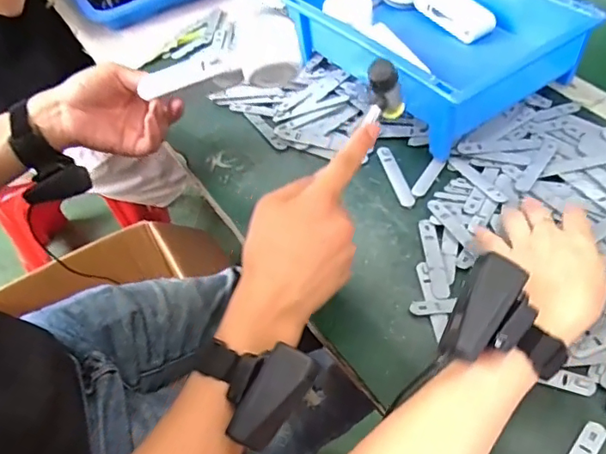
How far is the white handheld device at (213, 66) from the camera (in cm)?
52.4
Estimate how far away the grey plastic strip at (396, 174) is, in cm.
56.2
